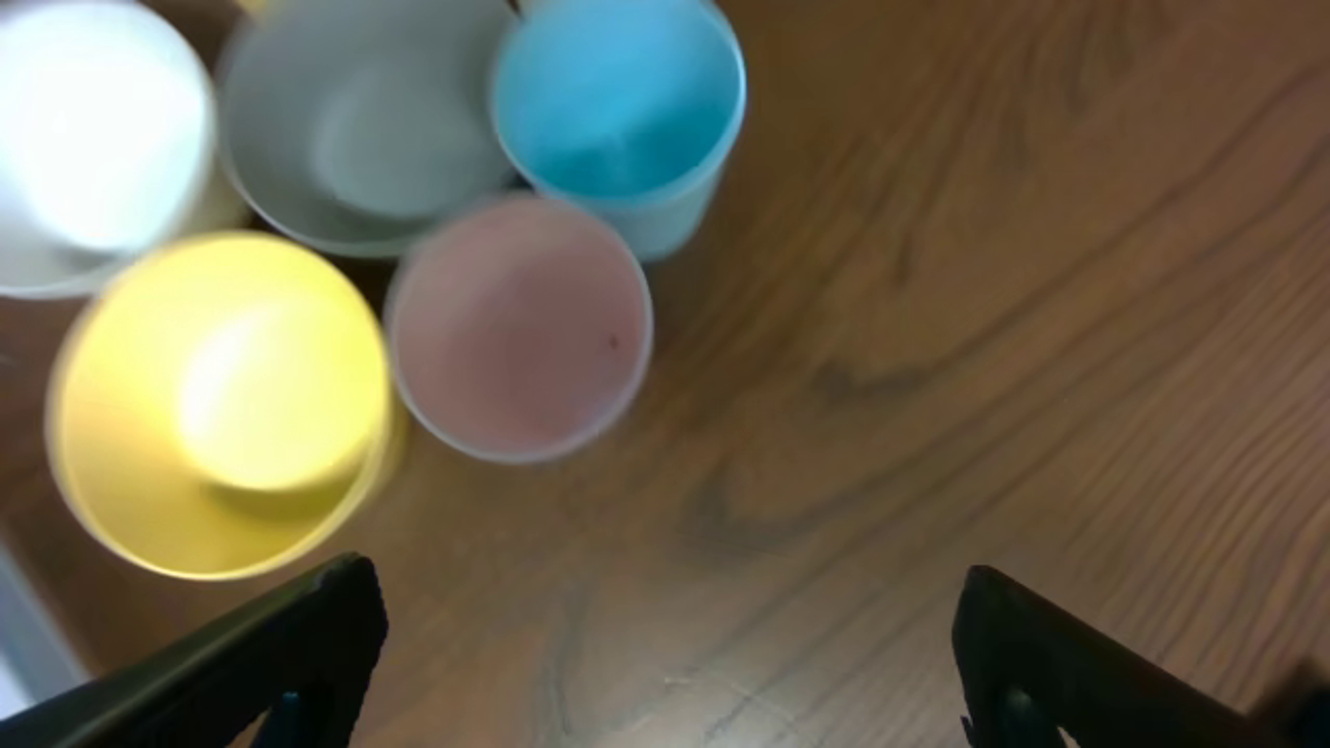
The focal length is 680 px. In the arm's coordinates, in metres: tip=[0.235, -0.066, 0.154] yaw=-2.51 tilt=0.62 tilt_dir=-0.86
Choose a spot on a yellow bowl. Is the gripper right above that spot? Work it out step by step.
Yellow bowl: at (223, 406)
Where the gripper would land: (683, 542)
Error right in the picture ~ -0.187 m
Error up in the picture ~ 0.051 m
Picture right, in the arm's axes = (cos(yaw), sin(yaw)) = (cos(-2.51), sin(-2.51)) = (-0.807, -0.590)
Picture up, in the arm's axes = (-sin(yaw), cos(yaw)) = (0.590, -0.807)
Move = error right * picture right + error up * picture up = -0.187 * (-0.807, -0.590) + 0.051 * (0.590, -0.807) = (0.181, 0.069) m
Target = tip + move = (0.235, -0.066) + (0.181, 0.069) = (0.416, 0.003) m
Length of the move = sqrt(0.181**2 + 0.069**2) = 0.194 m
Lined up (within 0.02 m)? 0.194 >= 0.02, so no
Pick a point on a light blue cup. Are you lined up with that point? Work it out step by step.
Light blue cup: at (620, 84)
Where the gripper would land: (683, 542)
Error right in the picture ~ -0.023 m
Error up in the picture ~ 0.168 m
Picture right, in the arm's axes = (cos(yaw), sin(yaw)) = (cos(-2.51), sin(-2.51)) = (-0.807, -0.590)
Picture up, in the arm's axes = (-sin(yaw), cos(yaw)) = (0.590, -0.807)
Move = error right * picture right + error up * picture up = -0.023 * (-0.807, -0.590) + 0.168 * (0.590, -0.807) = (0.118, -0.122) m
Target = tip + move = (0.235, -0.066) + (0.118, -0.122) = (0.353, -0.188) m
Length of the move = sqrt(0.118**2 + (-0.122)**2) = 0.170 m
Lined up (within 0.02 m)? 0.170 >= 0.02, so no
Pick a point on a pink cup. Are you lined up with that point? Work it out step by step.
Pink cup: at (520, 304)
Where the gripper would land: (683, 542)
Error right in the picture ~ -0.063 m
Error up in the picture ~ 0.090 m
Picture right, in the arm's axes = (cos(yaw), sin(yaw)) = (cos(-2.51), sin(-2.51)) = (-0.807, -0.590)
Picture up, in the arm's axes = (-sin(yaw), cos(yaw)) = (0.590, -0.807)
Move = error right * picture right + error up * picture up = -0.063 * (-0.807, -0.590) + 0.090 * (0.590, -0.807) = (0.104, -0.035) m
Target = tip + move = (0.235, -0.066) + (0.104, -0.035) = (0.339, -0.101) m
Length of the move = sqrt(0.104**2 + (-0.035)**2) = 0.110 m
Lined up (within 0.02 m)? 0.110 >= 0.02, so no
